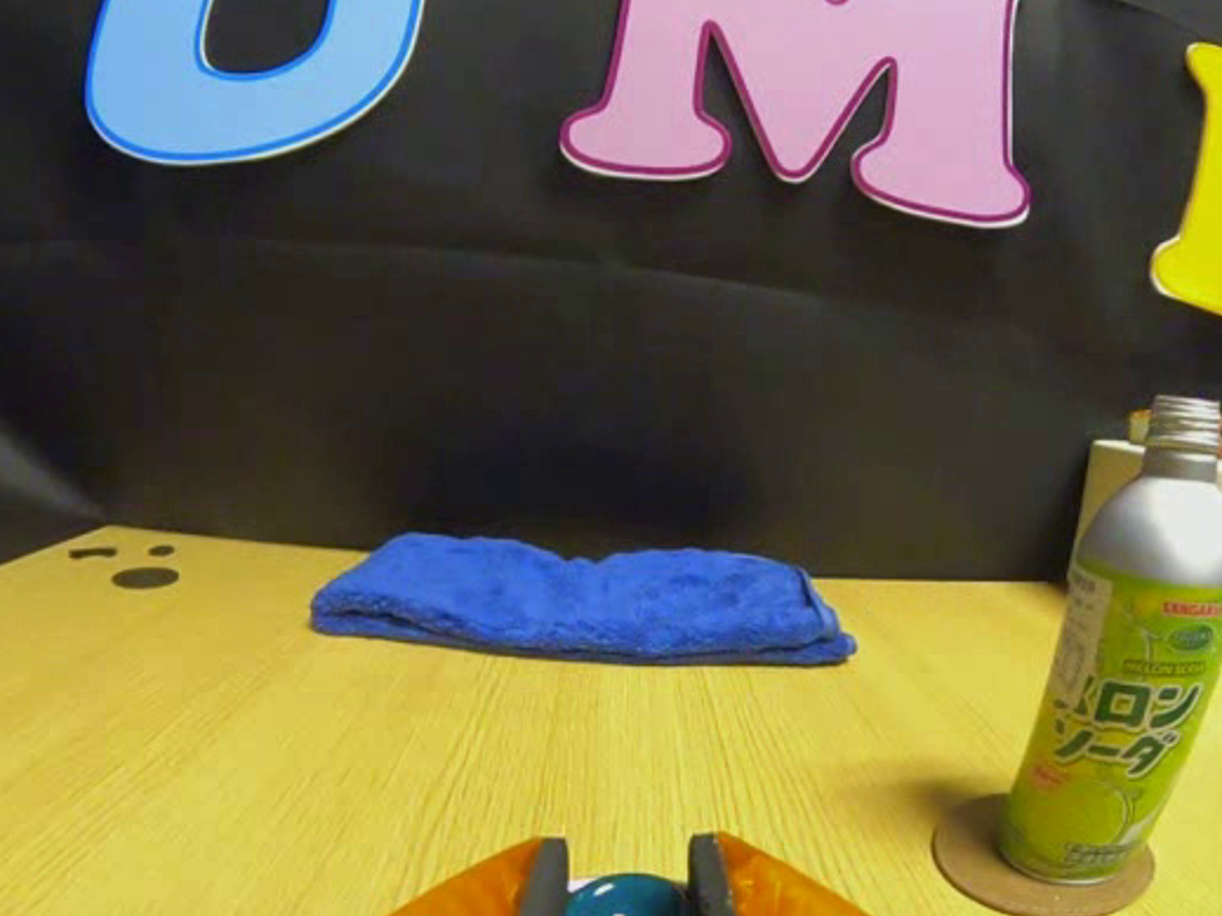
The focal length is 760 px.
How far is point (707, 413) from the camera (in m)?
0.596
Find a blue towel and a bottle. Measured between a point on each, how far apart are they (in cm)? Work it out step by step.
Blue towel: pixel (481, 594), depth ≈ 50.2 cm
Bottle: pixel (1161, 559), depth ≈ 18.7 cm
Difference in the image plane ≈ 26.9 cm
Depth difference = 50.2 − 18.7 = 31.5 cm
Total distance = √(difference in the image plane² + depth difference²) = √(26.9² + 31.5²) = 41.4 cm
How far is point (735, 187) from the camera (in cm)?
53.0
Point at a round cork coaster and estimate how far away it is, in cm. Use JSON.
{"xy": [983, 877], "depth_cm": 22.0}
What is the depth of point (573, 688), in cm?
40.9
